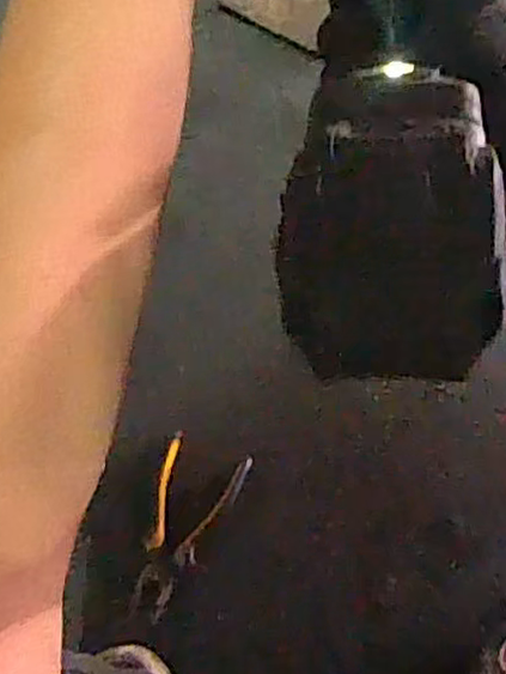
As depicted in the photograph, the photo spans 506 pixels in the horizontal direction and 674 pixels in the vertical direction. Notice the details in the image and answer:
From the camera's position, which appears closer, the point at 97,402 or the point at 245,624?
the point at 97,402

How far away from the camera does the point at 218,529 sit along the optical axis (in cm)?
86.0

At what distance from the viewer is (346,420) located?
2.870 feet

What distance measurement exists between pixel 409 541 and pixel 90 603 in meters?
0.346

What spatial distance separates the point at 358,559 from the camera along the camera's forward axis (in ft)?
2.808

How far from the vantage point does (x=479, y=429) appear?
0.853 meters

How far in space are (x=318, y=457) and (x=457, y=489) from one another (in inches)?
6.14

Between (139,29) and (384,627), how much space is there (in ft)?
2.421

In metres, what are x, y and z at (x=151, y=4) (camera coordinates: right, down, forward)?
(-0.034, -0.110, 0.248)

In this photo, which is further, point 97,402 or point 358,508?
point 358,508

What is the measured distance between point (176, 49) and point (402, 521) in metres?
0.693

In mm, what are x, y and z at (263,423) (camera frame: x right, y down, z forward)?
(12, 97, 876)

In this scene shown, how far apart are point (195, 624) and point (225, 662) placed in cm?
5.0

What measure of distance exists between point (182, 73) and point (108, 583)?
66.9cm

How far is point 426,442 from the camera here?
2.840 ft

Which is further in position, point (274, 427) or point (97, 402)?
point (274, 427)

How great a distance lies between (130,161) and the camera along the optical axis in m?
0.270

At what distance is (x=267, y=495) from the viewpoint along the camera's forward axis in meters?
0.868

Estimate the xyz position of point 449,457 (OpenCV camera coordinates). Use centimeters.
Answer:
(21.9, 13.4, 86.1)

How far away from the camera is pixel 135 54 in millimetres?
254

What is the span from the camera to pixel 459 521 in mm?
848
